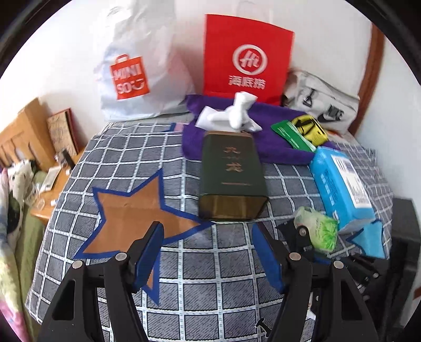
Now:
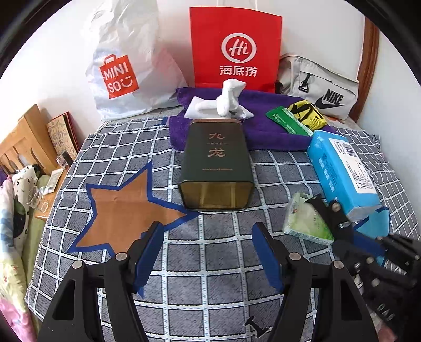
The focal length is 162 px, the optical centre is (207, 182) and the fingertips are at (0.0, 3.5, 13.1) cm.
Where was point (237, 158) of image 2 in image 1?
[253, 173]
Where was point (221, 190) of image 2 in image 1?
[233, 201]
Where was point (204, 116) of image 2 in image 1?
[216, 127]
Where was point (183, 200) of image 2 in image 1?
[198, 211]
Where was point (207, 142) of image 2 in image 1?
[224, 156]
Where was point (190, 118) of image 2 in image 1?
[202, 128]
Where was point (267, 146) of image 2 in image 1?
[273, 160]
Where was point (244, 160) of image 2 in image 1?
[259, 175]
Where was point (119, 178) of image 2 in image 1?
[129, 184]
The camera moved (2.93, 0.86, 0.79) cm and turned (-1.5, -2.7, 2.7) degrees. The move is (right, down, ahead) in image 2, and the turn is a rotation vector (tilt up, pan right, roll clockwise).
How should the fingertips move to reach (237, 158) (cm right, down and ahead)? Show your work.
Same point in image 1: (253, 173)
Lens distortion: small
Without the rotation = (253, 173) rotated by (1.5, 2.7, -2.7) degrees = (261, 166)
Disparity in x = 261 − 237 = 24 px
Pixels from centre = 261 − 207 = 54 px
Depth = (focal length × move right − pixels from centre × move ahead) ÷ disparity = (162 × 2.93 − 54 × 0.79) ÷ 24 = (474.66 − 42.66) ÷ 24 = 432 ÷ 24 = 18.0 cm
Right of the camera = (x − centre x) × depth ÷ focal length = (237 − 207) × 18.0 ÷ 162 = 3.3 cm
Down from the camera = (y − centre y) × depth ÷ focal length = (158 − 182) × 18.0 ÷ 162 = -2.7 cm
From the fingertips = (right, down, depth) − fingertips = (3.3, -2.7, 18.0) − (0.0, 3.5, 13.1) = (3.3, -6.2, 4.9) cm
Between the fingers? no
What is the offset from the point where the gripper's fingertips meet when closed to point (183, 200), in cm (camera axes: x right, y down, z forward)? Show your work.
Same point in image 1: (198, 211)
Lens distortion: small
Without the rotation = (198, 211) rotated by (1.5, 2.7, -2.7) degrees = (207, 207)
Disparity in x = 207 − 183 = 24 px
Pixels from centre = 207 − 207 = 0 px
Depth = (focal length × move right − pixels from centre × move ahead) ÷ disparity = (162 × 2.93 − 0 × 0.79) ÷ 24 = (474.66 − 0) ÷ 24 = 474.66 ÷ 24 = 19.8 cm
Right of the camera = (x − centre x) × depth ÷ focal length = (183 − 207) × 19.8 ÷ 162 = -2.9 cm
Down from the camera = (y − centre y) × depth ÷ focal length = (200 − 182) × 19.8 ÷ 162 = 2.2 cm
From the fingertips = (right, down, depth) − fingertips = (-2.9, 2.2, 19.8) − (0.0, 3.5, 13.1) = (-2.9, -1.3, 6.7) cm
Between the fingers? no
